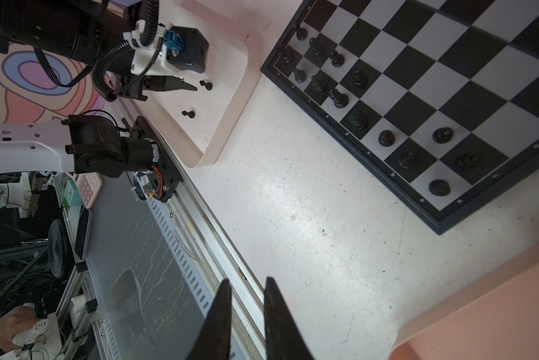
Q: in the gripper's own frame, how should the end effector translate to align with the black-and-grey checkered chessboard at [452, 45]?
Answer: 171 mm right, then 92 mm up
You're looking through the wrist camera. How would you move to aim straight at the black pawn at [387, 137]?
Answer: 132 mm right, then 23 mm up
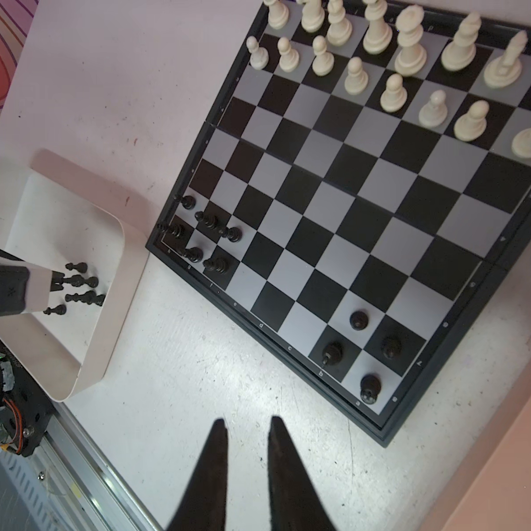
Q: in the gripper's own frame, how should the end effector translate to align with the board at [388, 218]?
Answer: 99 mm right, then 23 mm up
